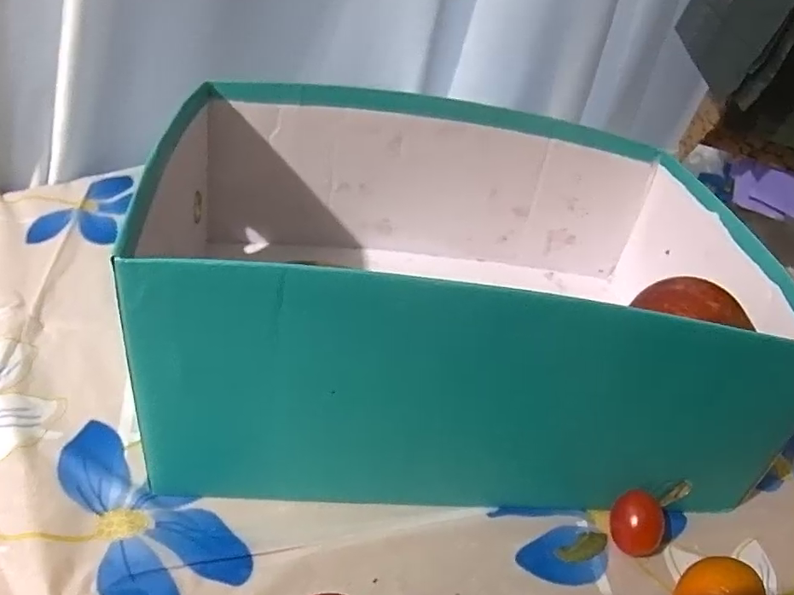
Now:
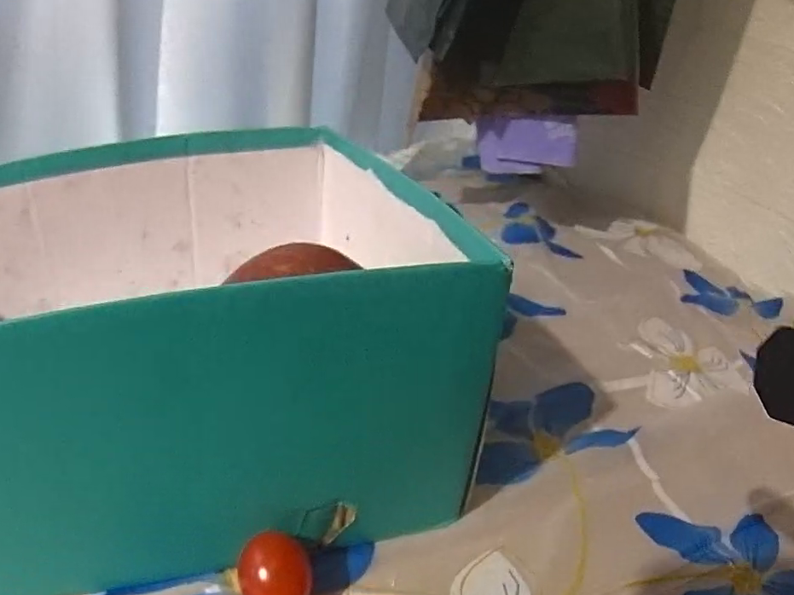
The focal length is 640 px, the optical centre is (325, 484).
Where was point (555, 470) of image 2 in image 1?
[790, 488]
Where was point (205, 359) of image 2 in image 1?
[681, 366]
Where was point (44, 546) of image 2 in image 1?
[485, 464]
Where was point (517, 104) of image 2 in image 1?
[779, 158]
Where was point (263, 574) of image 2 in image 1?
[633, 520]
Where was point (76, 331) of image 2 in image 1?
[623, 322]
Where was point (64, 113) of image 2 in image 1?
[377, 39]
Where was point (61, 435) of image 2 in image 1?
[564, 388]
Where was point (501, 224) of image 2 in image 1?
hidden
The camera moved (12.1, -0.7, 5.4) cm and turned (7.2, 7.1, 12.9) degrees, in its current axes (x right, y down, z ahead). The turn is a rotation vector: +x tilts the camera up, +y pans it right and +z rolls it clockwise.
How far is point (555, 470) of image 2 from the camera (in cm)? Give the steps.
In image 1: (790, 488)
Lens distortion: too large to triangulate
Depth ≈ 26.8 cm
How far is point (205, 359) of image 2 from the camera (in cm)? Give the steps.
In image 1: (681, 366)
Lens distortion: too large to triangulate
Depth ≈ 16.2 cm
